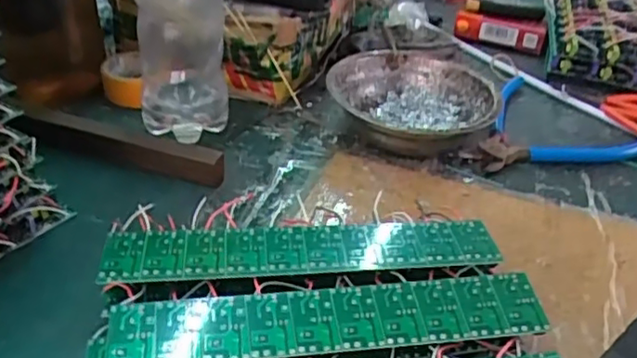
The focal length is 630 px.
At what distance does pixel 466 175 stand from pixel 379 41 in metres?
0.185

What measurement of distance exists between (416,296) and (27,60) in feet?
1.131

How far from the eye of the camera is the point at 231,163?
444 millimetres

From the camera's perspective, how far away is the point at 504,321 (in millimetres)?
301

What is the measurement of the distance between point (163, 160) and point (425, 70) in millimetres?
233

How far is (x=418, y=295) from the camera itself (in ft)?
1.009

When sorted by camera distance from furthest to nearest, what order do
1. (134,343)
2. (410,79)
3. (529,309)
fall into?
(410,79)
(529,309)
(134,343)

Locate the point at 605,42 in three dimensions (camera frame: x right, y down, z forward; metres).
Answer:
(0.264, -0.126, 0.580)

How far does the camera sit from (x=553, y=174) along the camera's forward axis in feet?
1.530

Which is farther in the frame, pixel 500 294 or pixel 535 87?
pixel 535 87

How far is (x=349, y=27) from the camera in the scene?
603 millimetres

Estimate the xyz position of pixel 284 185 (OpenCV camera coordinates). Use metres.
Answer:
(-0.023, 0.004, 0.427)

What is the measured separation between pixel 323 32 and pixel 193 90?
121 mm

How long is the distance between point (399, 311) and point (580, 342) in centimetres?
10.8

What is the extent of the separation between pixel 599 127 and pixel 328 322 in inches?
13.68

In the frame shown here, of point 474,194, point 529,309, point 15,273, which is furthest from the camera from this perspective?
point 474,194

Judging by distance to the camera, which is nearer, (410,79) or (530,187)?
(530,187)

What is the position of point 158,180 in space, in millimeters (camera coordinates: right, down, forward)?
(-109, 1, 430)

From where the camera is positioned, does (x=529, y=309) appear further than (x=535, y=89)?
No

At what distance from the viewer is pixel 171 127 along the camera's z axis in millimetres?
457

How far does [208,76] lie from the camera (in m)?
0.468

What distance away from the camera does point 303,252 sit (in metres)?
0.326

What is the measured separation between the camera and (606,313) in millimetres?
348
